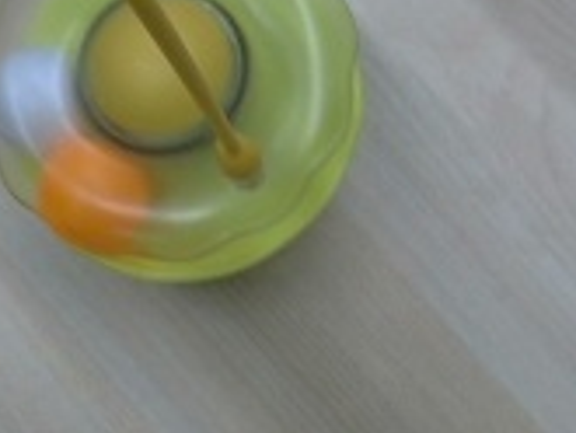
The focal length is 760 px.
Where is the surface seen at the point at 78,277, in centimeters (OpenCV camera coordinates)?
(-5.9, 1.7, 21.0)

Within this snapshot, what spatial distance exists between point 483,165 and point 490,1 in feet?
0.161

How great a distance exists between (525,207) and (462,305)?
0.109 ft

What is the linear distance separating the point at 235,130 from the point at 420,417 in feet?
0.318

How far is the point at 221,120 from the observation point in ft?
0.526

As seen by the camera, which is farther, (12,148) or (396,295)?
(396,295)

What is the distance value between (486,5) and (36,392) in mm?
170

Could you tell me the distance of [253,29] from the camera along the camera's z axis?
16.9 cm

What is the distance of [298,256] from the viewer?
214mm

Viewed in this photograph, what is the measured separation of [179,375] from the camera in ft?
0.675

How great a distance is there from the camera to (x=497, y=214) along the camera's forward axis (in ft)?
0.715

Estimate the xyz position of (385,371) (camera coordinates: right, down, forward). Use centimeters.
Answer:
(2.7, 4.3, 20.8)

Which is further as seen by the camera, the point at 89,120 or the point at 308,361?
the point at 308,361

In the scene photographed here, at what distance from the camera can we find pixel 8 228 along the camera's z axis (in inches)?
8.36

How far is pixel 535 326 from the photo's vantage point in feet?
0.695

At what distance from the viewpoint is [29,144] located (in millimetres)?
164

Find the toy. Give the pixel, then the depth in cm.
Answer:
(172, 75), 16.2 cm
